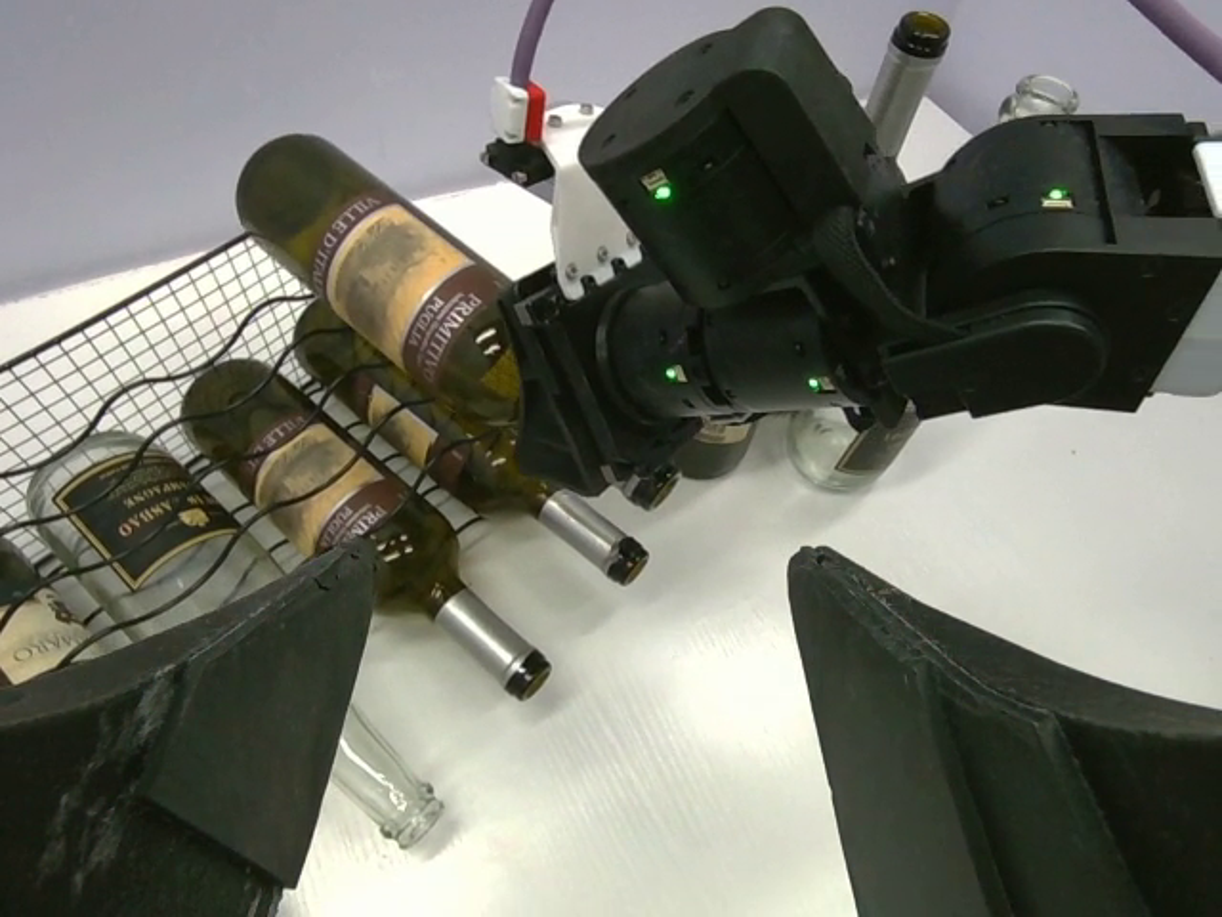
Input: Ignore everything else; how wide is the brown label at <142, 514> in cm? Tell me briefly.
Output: 6.2 centimetres or so.
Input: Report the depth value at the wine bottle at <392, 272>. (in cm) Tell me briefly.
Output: 37.9 centimetres, roughly.
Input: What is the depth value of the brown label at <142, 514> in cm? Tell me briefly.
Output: The brown label at <142, 514> sits about 40.9 centimetres away.
